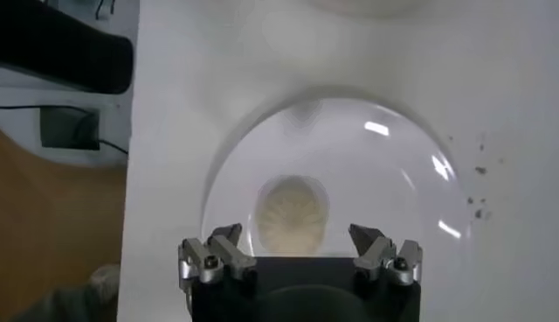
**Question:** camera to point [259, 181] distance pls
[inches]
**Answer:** 13.5

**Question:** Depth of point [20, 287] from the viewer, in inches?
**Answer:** 42.9

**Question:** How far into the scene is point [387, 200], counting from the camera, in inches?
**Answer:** 14.0

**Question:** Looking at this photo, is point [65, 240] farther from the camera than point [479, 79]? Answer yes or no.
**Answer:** yes

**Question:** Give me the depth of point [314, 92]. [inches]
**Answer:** 14.2

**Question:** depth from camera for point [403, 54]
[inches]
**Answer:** 14.5

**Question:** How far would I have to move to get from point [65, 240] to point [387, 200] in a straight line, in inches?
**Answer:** 49.1

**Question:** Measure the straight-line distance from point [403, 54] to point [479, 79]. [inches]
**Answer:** 4.2

